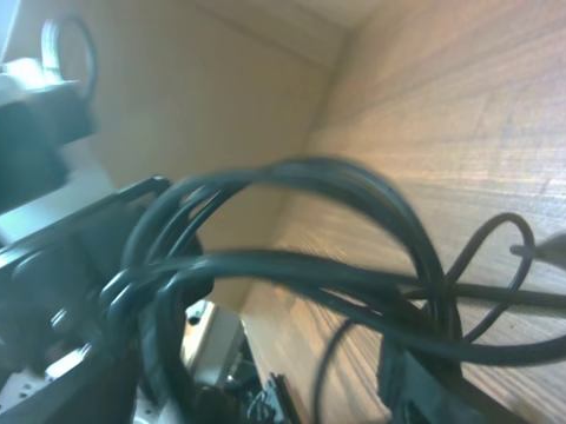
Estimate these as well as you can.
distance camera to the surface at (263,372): 0.71 m.
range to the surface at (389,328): 0.08 m.
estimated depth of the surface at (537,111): 0.33 m.
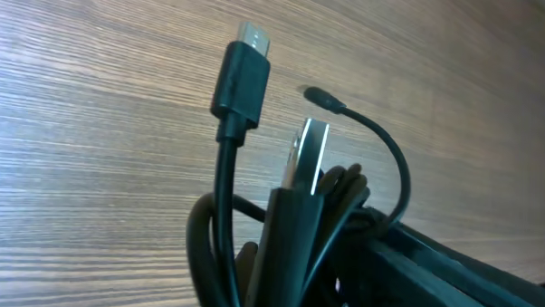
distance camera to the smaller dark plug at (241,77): 0.09 m.
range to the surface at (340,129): 0.35 m.
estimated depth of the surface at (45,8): 0.22 m.
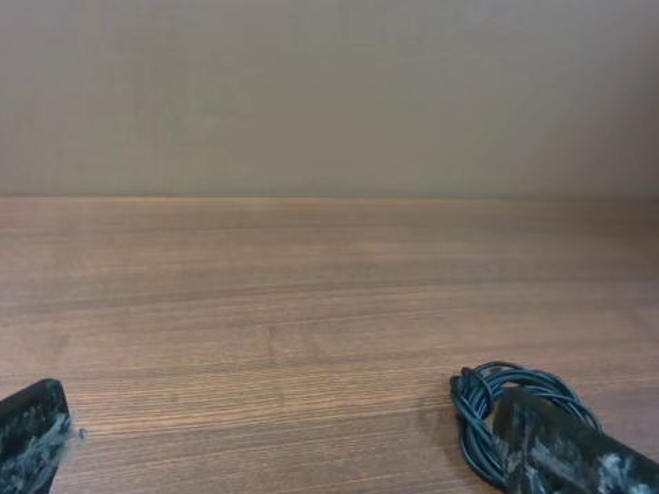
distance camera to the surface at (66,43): 0.48 m.
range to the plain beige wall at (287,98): 0.58 m.
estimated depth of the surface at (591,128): 0.73 m.
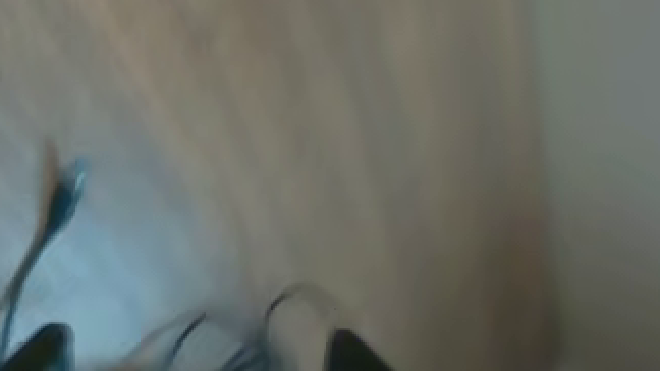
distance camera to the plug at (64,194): 0.35 m.
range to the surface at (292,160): 0.49 m.
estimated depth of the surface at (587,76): 0.68 m.
